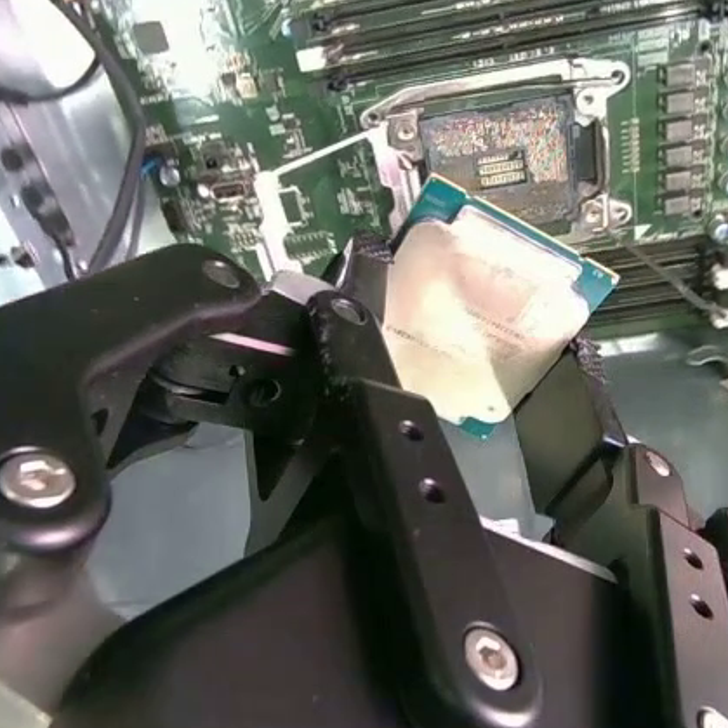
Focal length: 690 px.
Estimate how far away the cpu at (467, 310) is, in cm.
15.0
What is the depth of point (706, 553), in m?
0.10
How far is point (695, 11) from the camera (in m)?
0.24
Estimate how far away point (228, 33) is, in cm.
25.2
